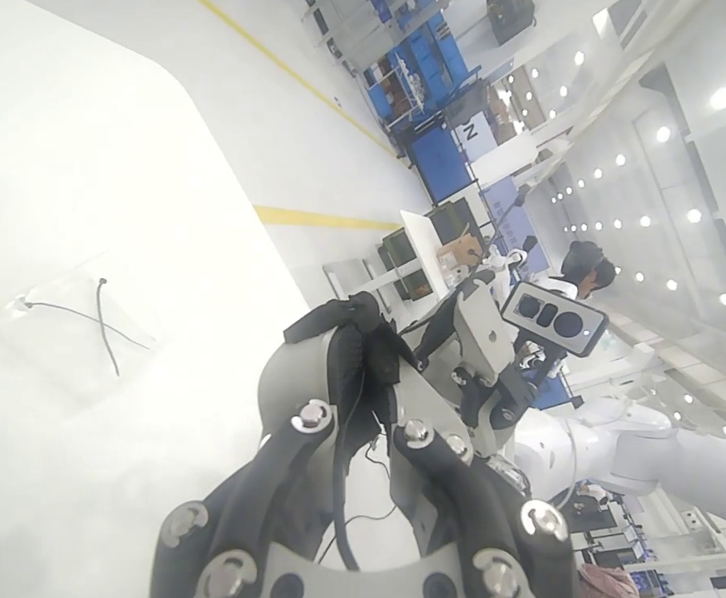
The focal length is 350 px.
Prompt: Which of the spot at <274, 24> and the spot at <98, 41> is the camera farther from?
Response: spot at <274, 24>

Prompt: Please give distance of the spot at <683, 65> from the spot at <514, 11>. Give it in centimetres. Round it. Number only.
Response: 231

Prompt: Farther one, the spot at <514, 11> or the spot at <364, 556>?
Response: spot at <514, 11>

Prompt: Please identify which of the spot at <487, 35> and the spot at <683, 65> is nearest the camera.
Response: spot at <683, 65>

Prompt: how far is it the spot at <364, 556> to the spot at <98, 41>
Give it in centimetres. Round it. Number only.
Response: 177

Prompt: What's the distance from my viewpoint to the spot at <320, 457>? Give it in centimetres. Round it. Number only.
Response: 8

